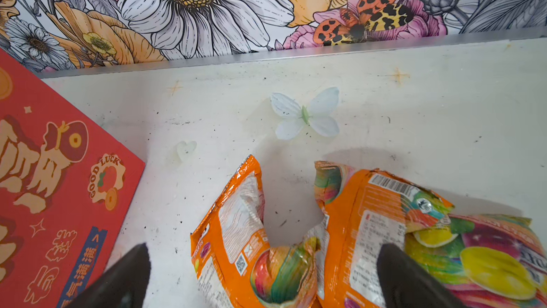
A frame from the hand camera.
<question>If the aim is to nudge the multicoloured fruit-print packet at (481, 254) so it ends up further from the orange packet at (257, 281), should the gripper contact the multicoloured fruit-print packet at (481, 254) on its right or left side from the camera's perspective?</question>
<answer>left</answer>
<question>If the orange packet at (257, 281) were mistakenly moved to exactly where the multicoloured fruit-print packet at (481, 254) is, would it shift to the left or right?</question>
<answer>right</answer>
